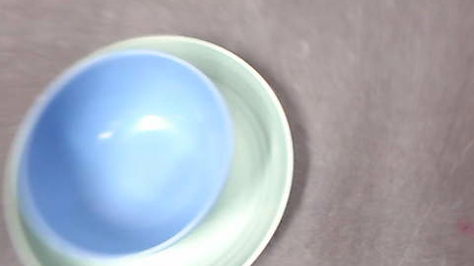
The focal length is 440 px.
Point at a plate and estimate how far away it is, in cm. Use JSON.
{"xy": [242, 221], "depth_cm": 30.1}
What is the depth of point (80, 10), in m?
0.381
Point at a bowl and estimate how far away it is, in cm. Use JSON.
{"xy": [126, 148], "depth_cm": 33.4}
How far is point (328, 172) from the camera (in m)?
0.305
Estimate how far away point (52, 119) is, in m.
0.302
